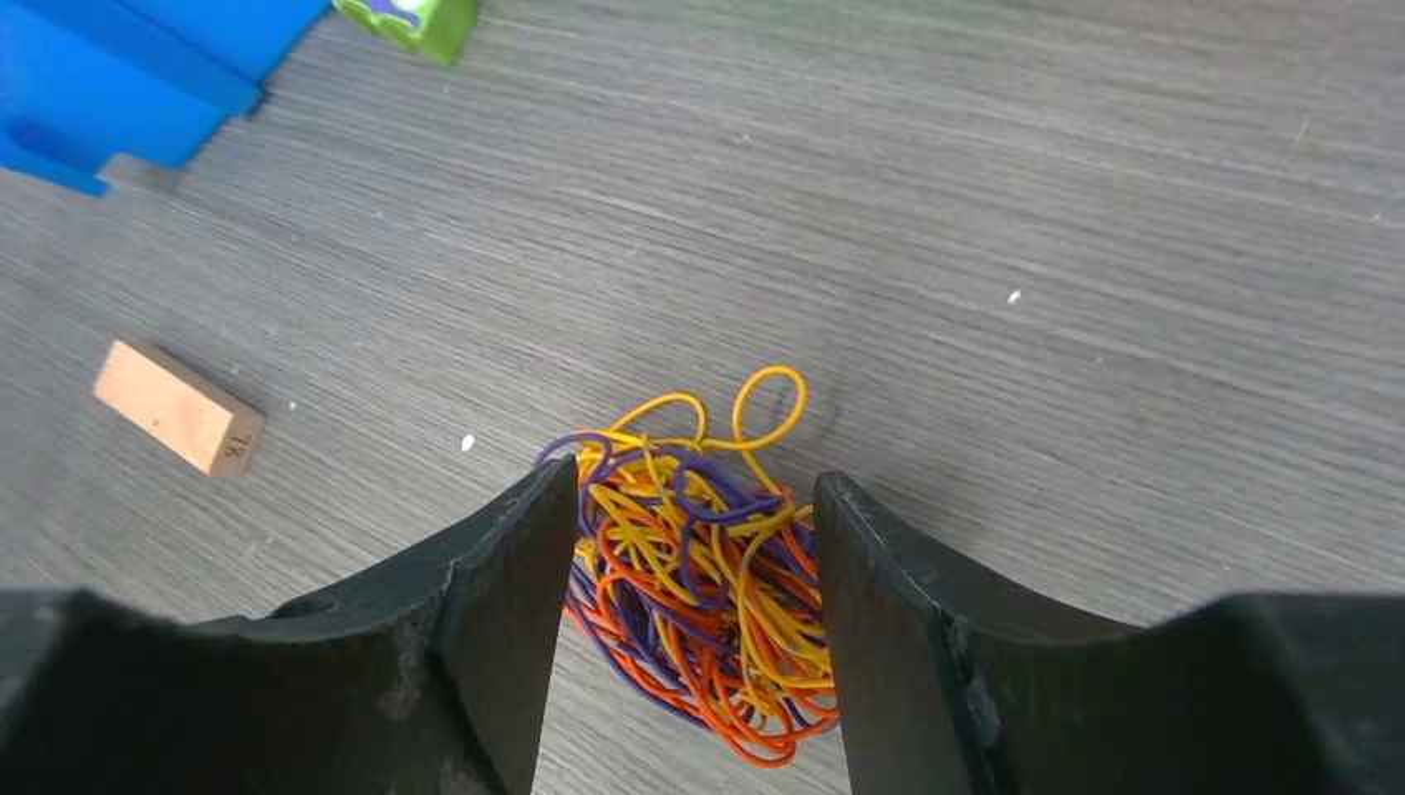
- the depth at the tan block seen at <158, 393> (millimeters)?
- 270 mm.
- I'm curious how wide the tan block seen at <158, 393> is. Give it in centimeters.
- 2.8 cm.
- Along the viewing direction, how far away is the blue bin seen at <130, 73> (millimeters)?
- 259 mm.
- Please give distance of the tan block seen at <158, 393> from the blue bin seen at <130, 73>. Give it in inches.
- 4.6 in.
